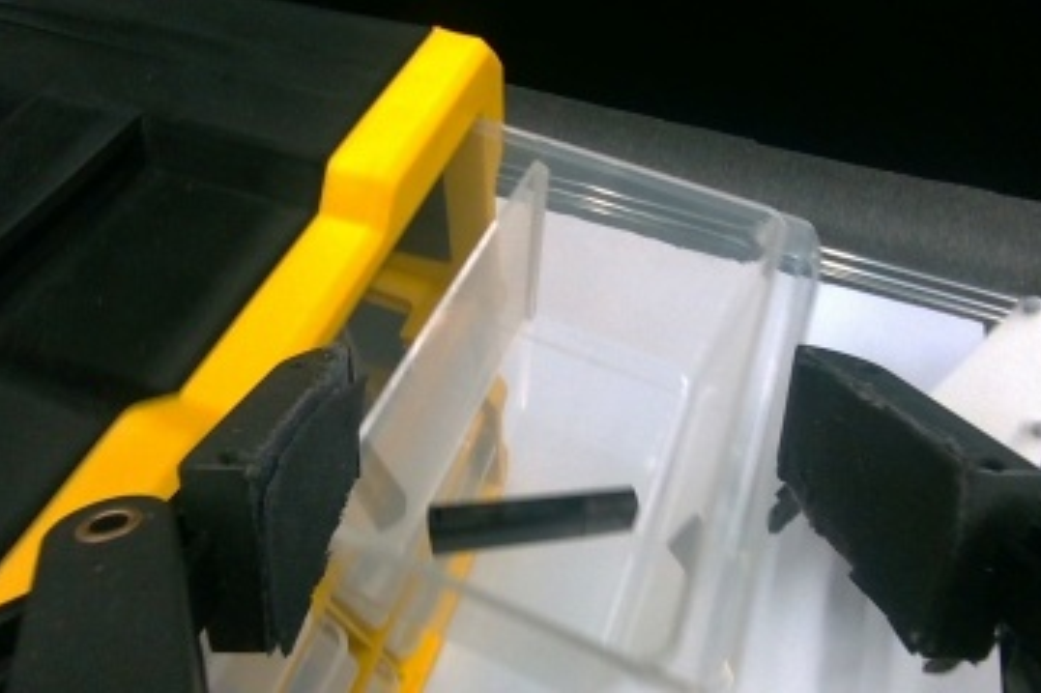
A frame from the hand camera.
Tell me if the black stick would slide into a 0.026 m opening without touching the sides.
yes
